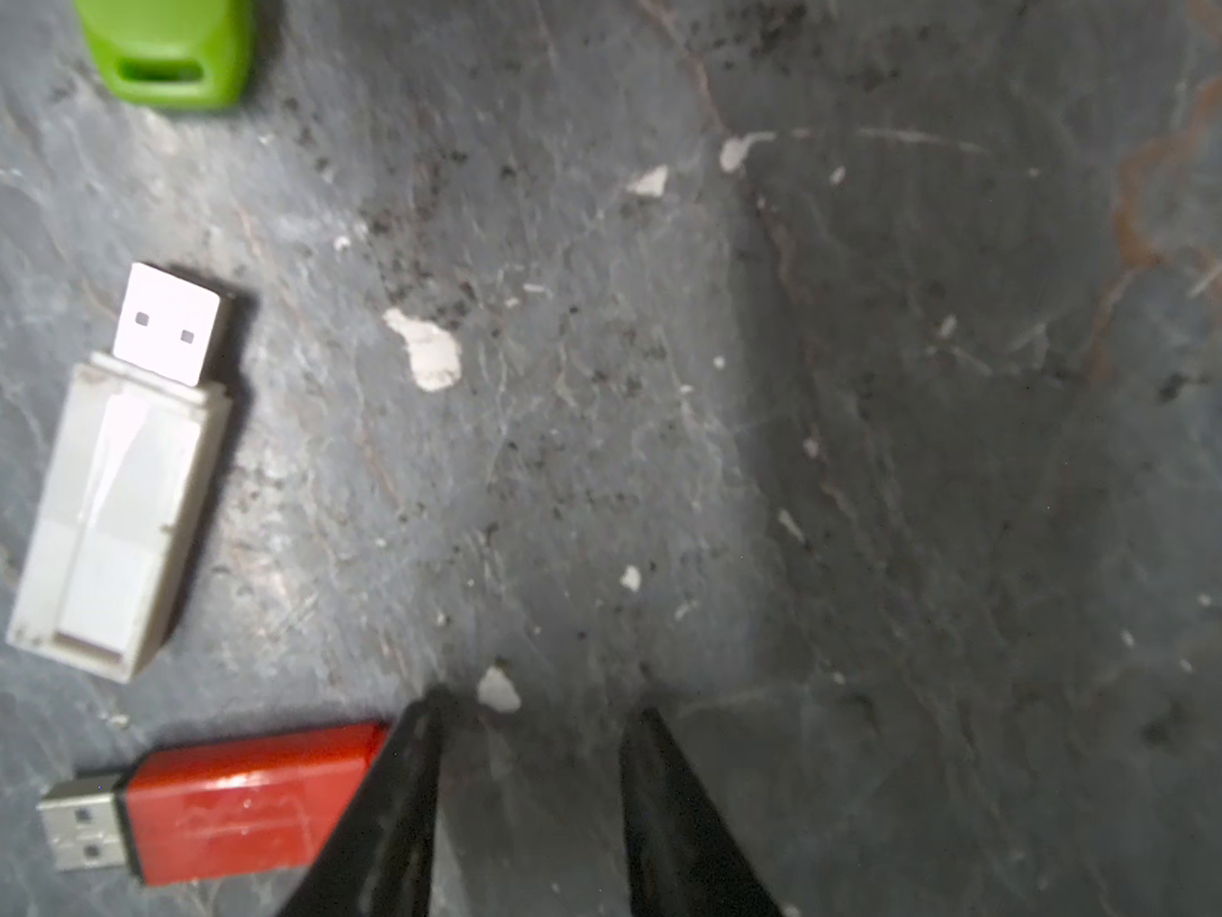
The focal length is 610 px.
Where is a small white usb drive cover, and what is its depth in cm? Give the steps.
Location: (142, 418)
Opposite edges: (72, 665), (183, 280)
Apparent size = sqrt((183 - 72)^2 + (665 - 280)^2) = 401 px
Real size ≈ 5.4 cm
Distance from the camera = focal length * real size / apparent size = 610 * 5.4 / 401 = 8.2 cm
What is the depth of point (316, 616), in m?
0.096
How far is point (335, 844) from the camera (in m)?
0.071
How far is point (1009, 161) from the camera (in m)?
0.089
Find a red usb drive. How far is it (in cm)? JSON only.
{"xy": [221, 808], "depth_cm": 9.2}
